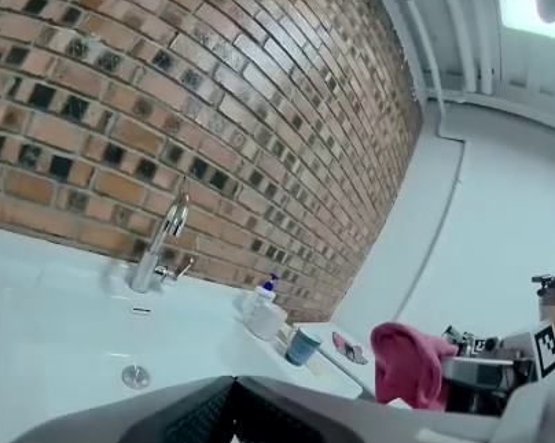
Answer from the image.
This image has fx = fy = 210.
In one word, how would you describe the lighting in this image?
Bright
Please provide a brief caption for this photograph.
Washbasin beside a brick-patterned wall
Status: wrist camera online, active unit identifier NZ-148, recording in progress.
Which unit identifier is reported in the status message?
NZ-148
Does the camera see the faucet at (146, 269) at a greater distance than the point at (410, 364)?
Yes
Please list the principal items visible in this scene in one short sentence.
The view includes a white basin with a metal tap, a pump bottle, a blue cup, a pink fabric item and a brick-patterned wall.
